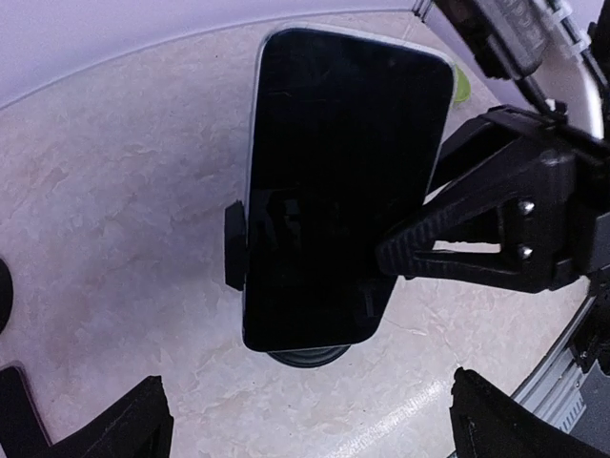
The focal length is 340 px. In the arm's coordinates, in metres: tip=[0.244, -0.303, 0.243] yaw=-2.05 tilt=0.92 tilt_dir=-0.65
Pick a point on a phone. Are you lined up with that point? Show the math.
Phone: pixel (353, 105)
Where the gripper would land if lowered vertically: (258, 384)
Gap right in the picture ~ 0.009 m
Gap up in the picture ~ 0.086 m
Picture right, in the arm's axes = (cos(yaw), sin(yaw)) = (cos(-2.05), sin(-2.05)) = (-0.461, -0.887)
Picture up, in the arm's axes = (-sin(yaw), cos(yaw)) = (0.887, -0.461)
Move = gap right * picture right + gap up * picture up = 0.009 * (-0.461, -0.887) + 0.086 * (0.887, -0.461) = (0.072, -0.048) m
Goal = tip + move = (0.244, -0.303) + (0.072, -0.048) = (0.316, -0.351) m
Length of the move = sqrt(0.072**2 + (-0.048)**2) = 0.087 m
Lined up (within 0.02 m)? 0.087 >= 0.02, so no
